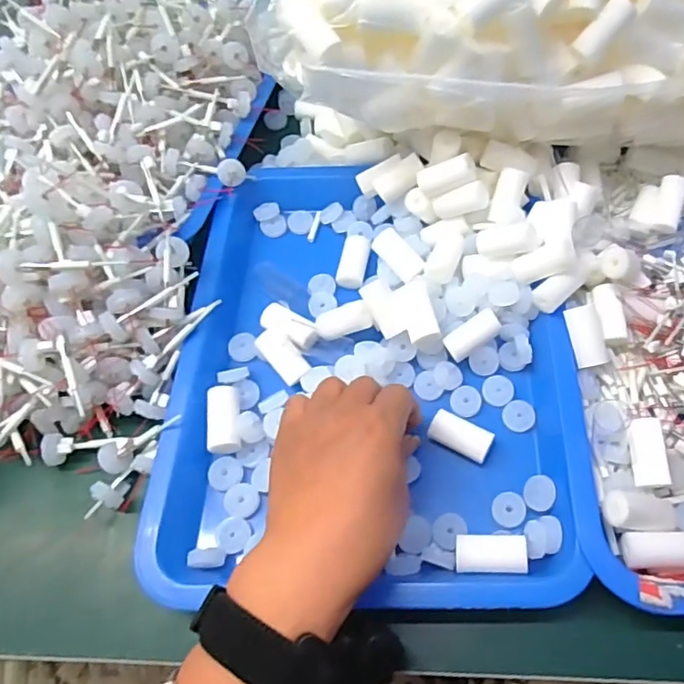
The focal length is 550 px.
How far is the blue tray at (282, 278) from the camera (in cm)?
38.3
